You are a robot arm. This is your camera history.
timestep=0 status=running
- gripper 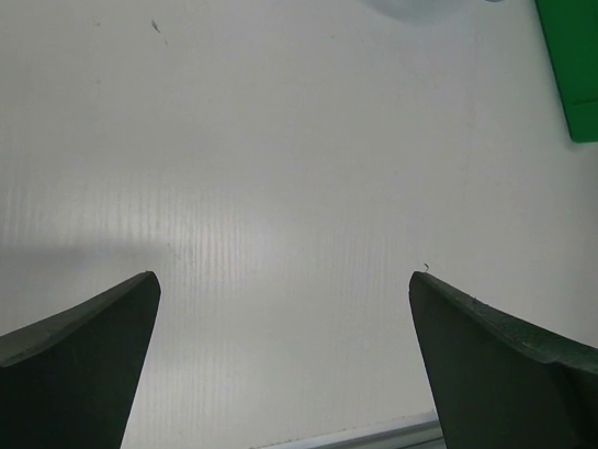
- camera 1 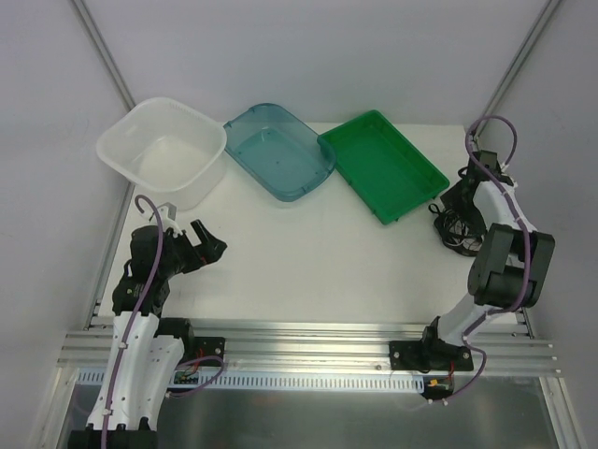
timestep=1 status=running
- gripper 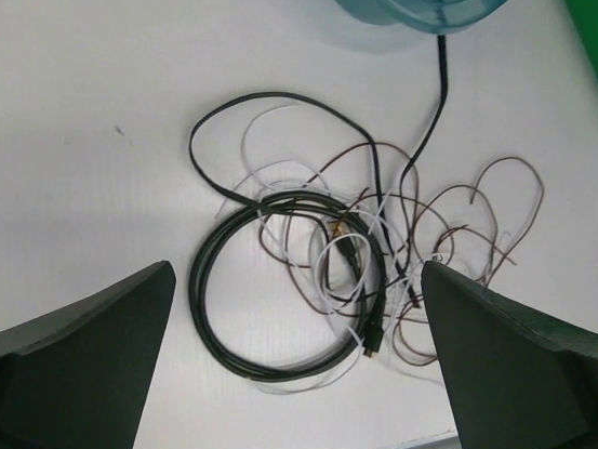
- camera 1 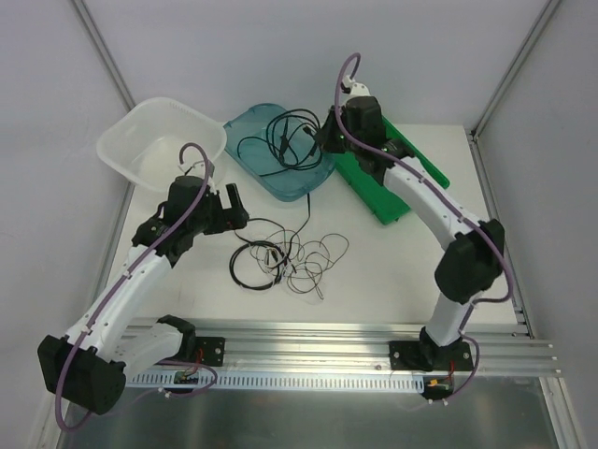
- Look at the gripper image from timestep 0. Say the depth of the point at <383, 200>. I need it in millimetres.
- 358 millimeters
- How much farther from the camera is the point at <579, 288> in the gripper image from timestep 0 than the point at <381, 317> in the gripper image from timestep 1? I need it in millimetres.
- 172 millimeters
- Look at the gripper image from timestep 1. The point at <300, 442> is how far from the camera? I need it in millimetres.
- 346 millimeters
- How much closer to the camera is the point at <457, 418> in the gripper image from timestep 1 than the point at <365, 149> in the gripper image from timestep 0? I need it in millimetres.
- 231 millimeters
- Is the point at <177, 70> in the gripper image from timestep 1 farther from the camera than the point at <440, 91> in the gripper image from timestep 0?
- no
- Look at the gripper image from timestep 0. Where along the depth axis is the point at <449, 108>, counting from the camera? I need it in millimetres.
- 403 millimeters
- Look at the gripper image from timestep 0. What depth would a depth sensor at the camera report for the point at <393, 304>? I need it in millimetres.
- 363 millimeters
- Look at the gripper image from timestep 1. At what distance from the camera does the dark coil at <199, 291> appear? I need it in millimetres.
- 308 millimeters
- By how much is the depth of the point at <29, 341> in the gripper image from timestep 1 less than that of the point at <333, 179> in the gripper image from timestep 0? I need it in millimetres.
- 252 millimeters
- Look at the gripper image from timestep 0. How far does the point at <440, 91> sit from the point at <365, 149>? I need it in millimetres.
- 108 millimeters
